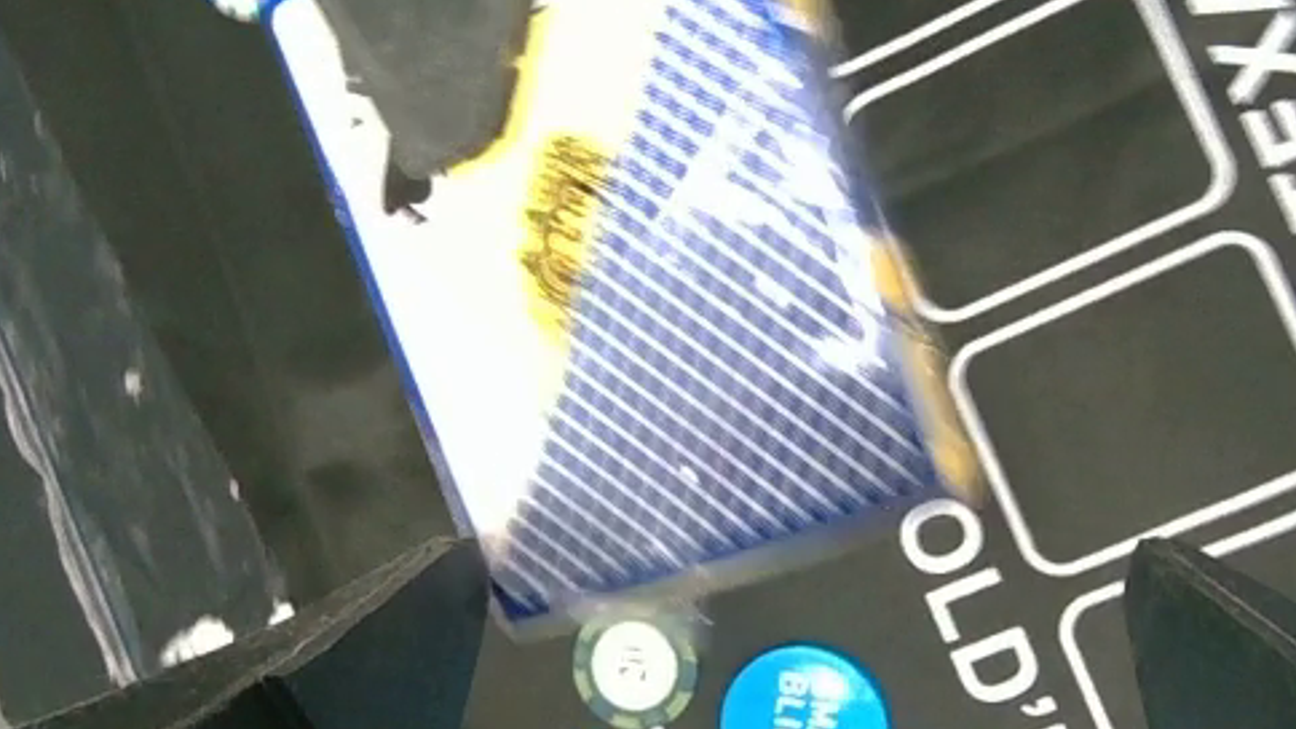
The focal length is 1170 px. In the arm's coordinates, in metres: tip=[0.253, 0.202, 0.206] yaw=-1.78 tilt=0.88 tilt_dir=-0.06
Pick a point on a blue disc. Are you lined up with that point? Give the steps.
Blue disc: pixel (804, 708)
Where the gripper would land if lowered straight down: (804, 559)
Error right in the image ≈ -0.034 m
Error up in the image ≈ -0.070 m
Image right, in the arm's axes = (cos(yaw), sin(yaw)) = (cos(-1.78), sin(-1.78)) = (-0.208, -0.978)
Image up, in the arm's axes = (-sin(yaw), cos(yaw)) = (0.978, -0.208)
Move = error right · image right + error up · image up = -0.034 · (-0.208, -0.978) + (-0.070) · (0.978, -0.208) = (-0.061, 0.048) m
New position = tip + move = (0.253, 0.202) + (-0.061, 0.048) = (0.192, 0.250) m
Length of the move = √((-0.061)² + 0.048²) = 0.078 m
Lined up (within 0.02 m)? 0.078 ≥ 0.02, so no
